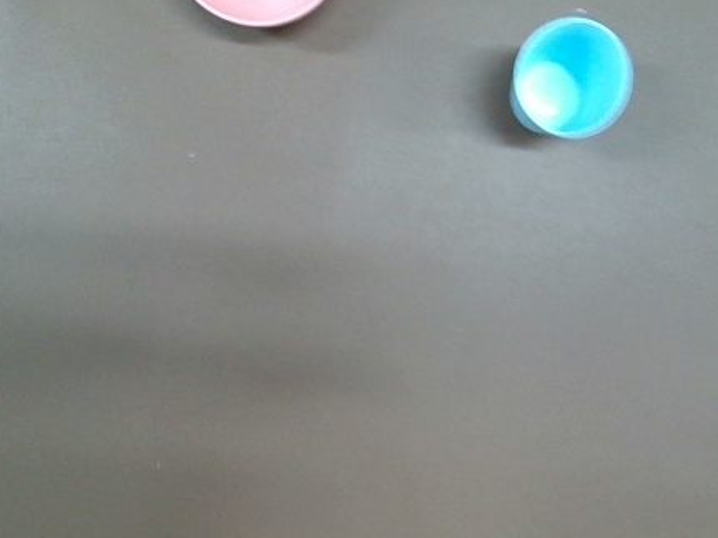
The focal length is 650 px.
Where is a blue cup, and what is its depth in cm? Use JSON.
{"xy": [574, 72], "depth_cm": 48.7}
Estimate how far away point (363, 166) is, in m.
0.524
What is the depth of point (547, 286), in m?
0.541
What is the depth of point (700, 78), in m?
0.503
